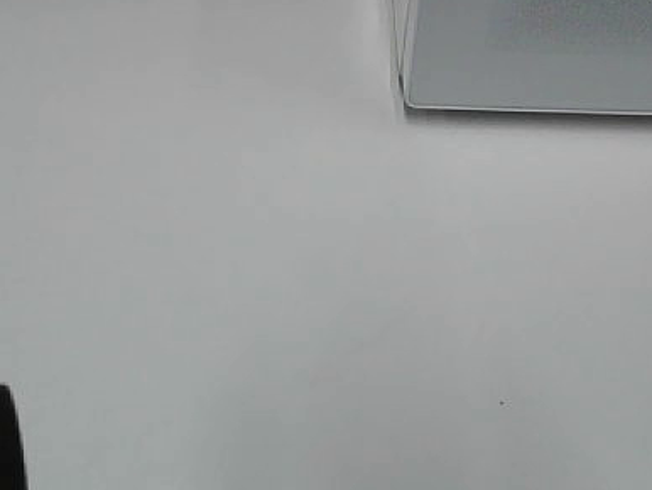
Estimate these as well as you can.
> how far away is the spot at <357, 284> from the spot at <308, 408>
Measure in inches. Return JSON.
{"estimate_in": 3.1}
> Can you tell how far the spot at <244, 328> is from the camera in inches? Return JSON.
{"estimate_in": 17.0}
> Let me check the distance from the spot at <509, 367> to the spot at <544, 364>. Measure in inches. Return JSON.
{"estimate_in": 0.7}
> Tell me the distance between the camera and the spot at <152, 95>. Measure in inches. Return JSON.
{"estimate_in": 21.7}
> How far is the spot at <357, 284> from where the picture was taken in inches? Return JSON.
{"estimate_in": 17.7}
